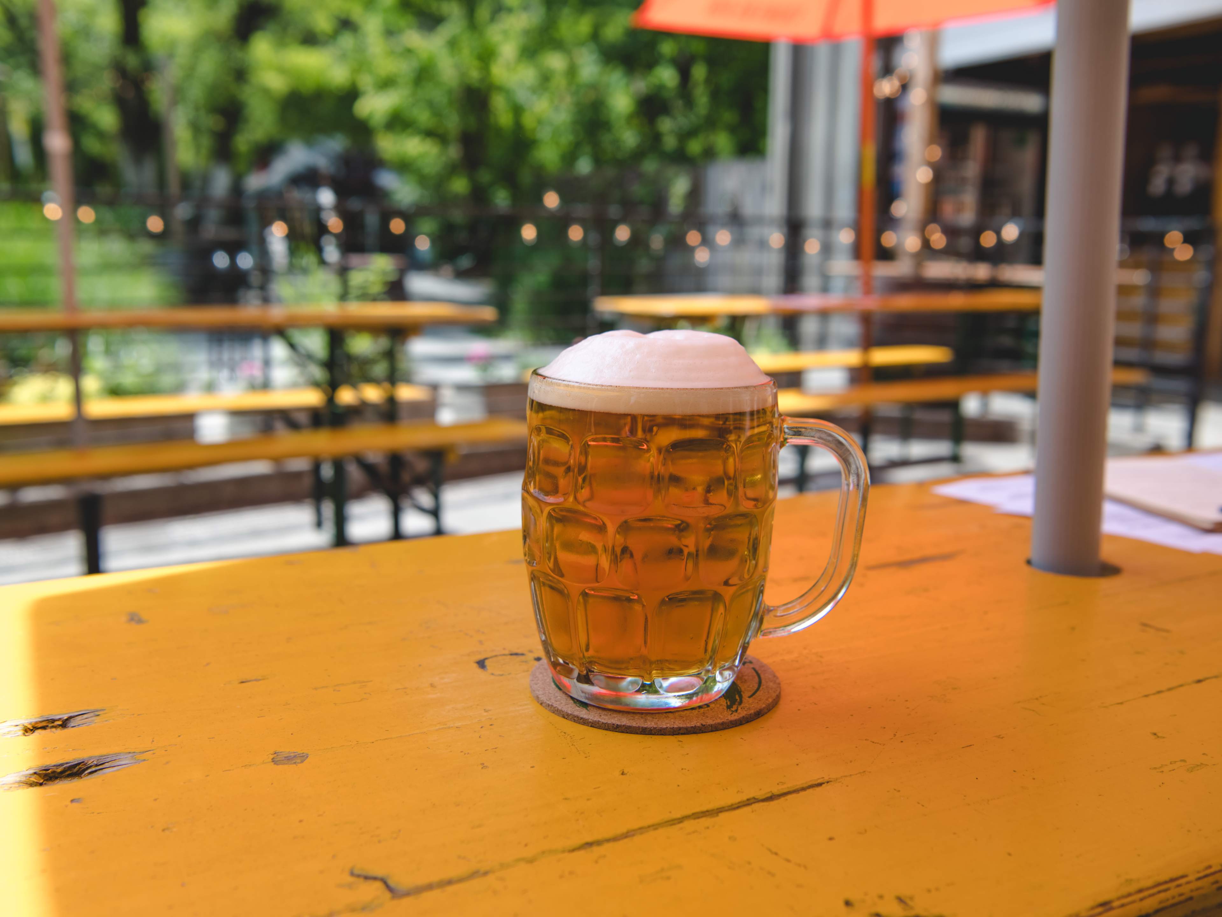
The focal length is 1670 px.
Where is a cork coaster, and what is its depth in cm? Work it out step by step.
Position in the image: (670, 721)
Edges: (543, 707), (780, 697)
Size in the image = sqrt((780 - 543)**2 + (707 - 697)**2) = 237 px
True size ~ 9.6 cm
Distance from the camera = focal length * true size / size in the image = 1670 * 9.6 / 237 = 67.6 cm
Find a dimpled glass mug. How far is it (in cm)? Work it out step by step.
Position in the image: (665, 529)
Edges: (621, 709), (716, 335)
Size in the image = sqrt((716 - 621)**2 + (709 - 335)**2) = 386 px
True size ~ 15.4 cm
Distance from the camera = focal length * true size / size in the image = 1670 * 15.4 / 386 = 66.6 cm
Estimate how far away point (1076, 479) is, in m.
0.869
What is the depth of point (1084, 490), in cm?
87.2
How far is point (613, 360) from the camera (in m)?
0.662
